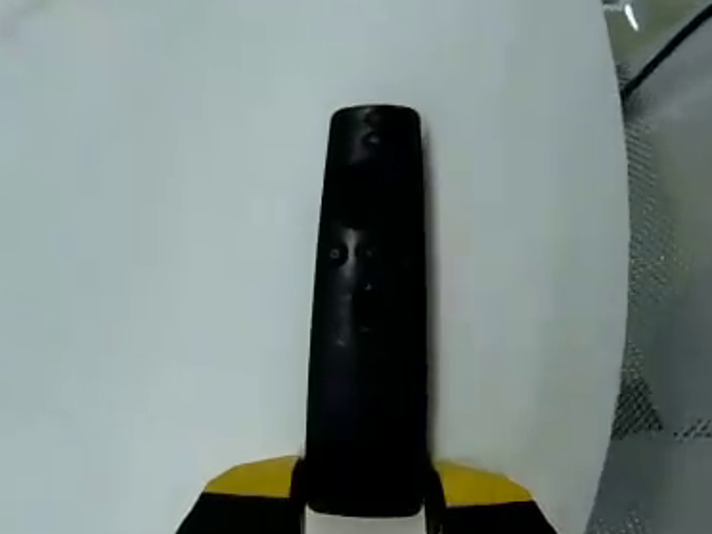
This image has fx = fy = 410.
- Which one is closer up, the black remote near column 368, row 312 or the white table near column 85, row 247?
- The black remote.
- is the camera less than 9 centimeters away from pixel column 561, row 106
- No.
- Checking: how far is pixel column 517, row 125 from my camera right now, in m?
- 0.165 meters.
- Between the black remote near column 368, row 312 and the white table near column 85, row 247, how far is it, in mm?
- 143 millimeters.
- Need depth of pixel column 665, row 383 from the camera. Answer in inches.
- 4.9 inches.
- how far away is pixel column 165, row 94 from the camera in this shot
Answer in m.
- 0.191 meters.
